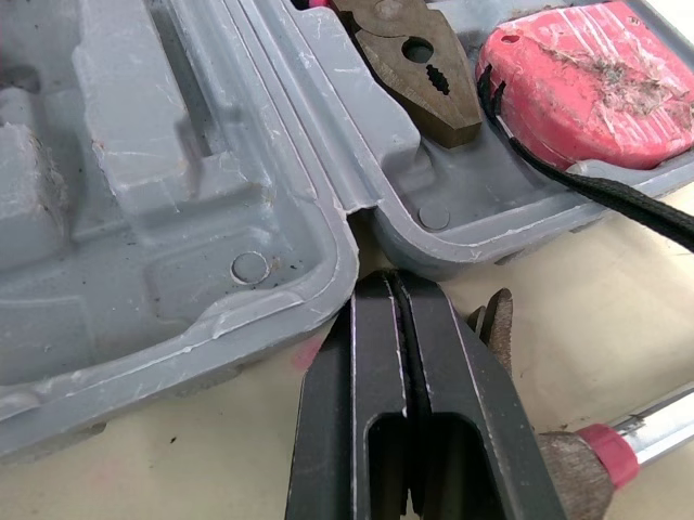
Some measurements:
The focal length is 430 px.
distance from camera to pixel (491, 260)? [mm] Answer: 90mm
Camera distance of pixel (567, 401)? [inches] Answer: 3.9in
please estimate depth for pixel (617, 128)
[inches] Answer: 4.2in
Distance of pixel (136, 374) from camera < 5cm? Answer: no
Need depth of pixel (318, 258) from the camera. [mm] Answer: 85mm
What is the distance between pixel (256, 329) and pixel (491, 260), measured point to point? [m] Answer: 0.051m
